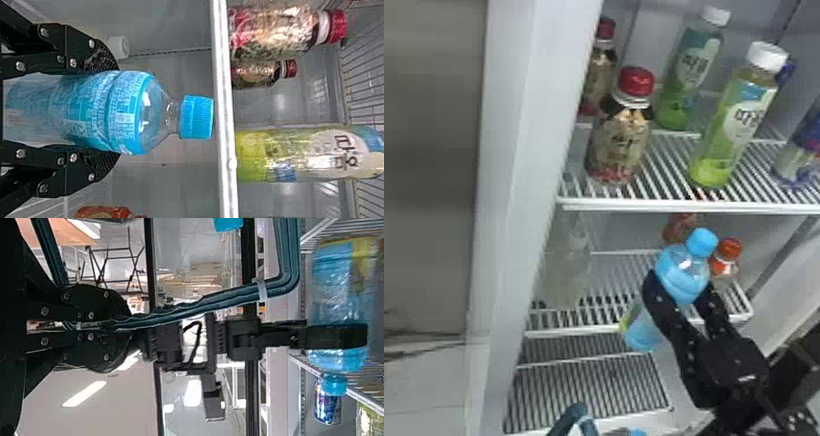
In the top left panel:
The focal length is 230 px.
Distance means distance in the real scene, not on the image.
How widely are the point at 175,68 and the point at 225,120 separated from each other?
0.40 metres

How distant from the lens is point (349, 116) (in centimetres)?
49.5

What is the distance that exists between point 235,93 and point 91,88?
0.45 m

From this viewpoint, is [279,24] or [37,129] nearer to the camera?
[37,129]

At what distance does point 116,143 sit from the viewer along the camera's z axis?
0.15m

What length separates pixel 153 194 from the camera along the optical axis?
0.56 m

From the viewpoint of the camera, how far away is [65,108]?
146 mm

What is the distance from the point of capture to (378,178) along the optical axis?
1.416 feet

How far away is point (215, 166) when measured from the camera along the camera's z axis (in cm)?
54.7

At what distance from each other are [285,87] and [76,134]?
1.661 feet

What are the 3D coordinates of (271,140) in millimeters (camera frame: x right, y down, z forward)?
(81, 32, 231)

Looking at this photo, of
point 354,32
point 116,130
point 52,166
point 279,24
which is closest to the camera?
point 52,166

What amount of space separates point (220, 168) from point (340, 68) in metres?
0.47

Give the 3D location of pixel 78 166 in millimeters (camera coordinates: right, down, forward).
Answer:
(-67, 34, 133)

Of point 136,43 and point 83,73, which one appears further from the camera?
point 136,43

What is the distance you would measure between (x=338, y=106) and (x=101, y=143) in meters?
0.55

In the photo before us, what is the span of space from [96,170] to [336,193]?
55.1 centimetres

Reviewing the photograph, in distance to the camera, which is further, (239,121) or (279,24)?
(239,121)

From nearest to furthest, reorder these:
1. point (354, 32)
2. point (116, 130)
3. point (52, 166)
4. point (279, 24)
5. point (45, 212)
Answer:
point (52, 166) < point (116, 130) < point (279, 24) < point (45, 212) < point (354, 32)

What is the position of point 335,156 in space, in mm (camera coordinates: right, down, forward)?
(136, 46, 214)

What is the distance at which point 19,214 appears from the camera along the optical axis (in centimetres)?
30.9

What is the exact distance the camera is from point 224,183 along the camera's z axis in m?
0.20

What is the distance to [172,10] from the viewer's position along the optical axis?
0.37 metres
